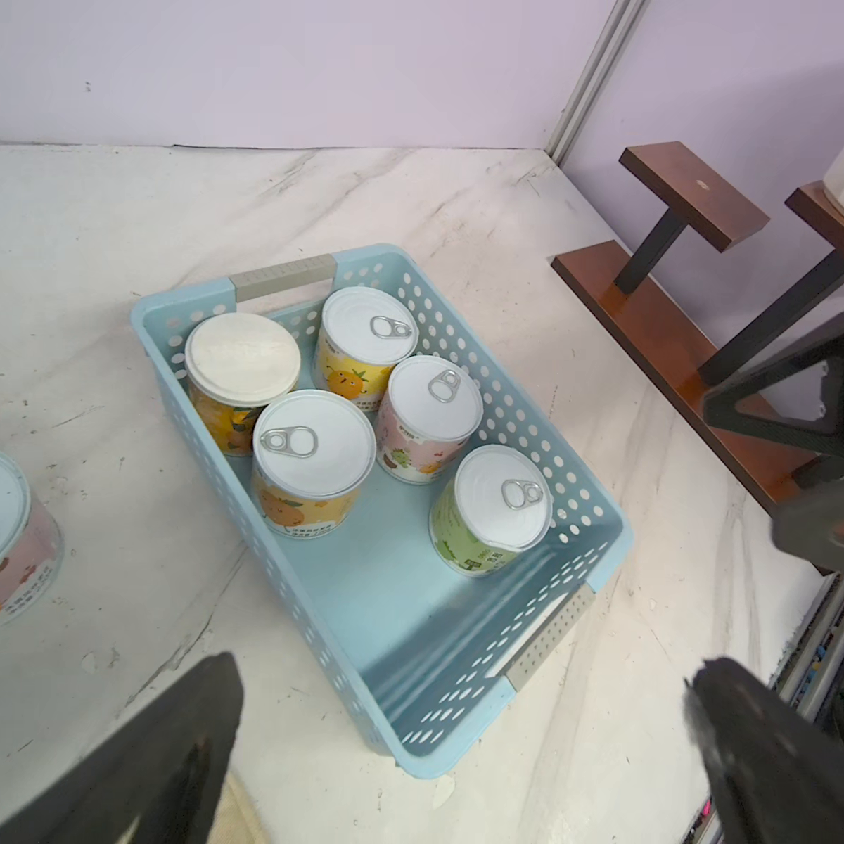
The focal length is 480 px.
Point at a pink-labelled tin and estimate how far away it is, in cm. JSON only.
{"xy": [430, 411], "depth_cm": 35.0}
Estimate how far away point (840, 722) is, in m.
0.404
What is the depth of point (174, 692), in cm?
7.9
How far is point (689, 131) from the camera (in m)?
0.672
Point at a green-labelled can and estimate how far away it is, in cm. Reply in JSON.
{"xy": [491, 508], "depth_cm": 32.9}
